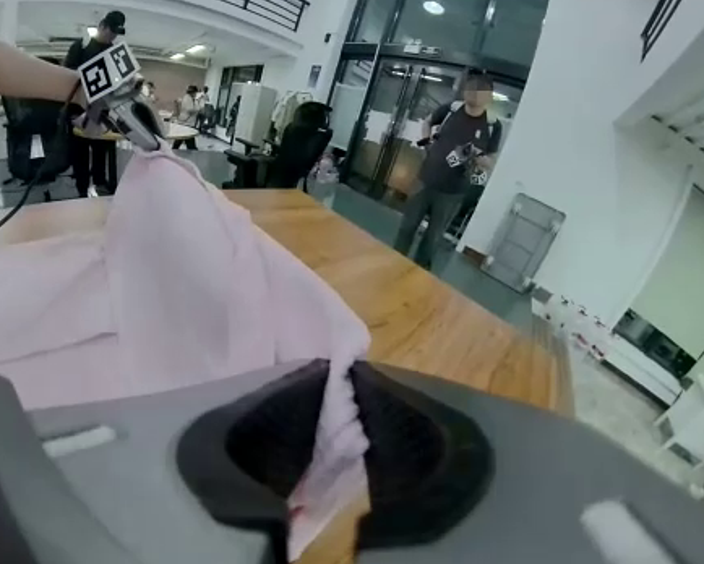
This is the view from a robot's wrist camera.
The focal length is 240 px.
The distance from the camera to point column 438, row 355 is 41 cm.
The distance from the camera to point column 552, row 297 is 269 cm.
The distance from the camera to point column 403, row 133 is 355 cm.
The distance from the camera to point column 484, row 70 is 241 cm.
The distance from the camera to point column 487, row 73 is 246 cm.
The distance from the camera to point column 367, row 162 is 413 cm.
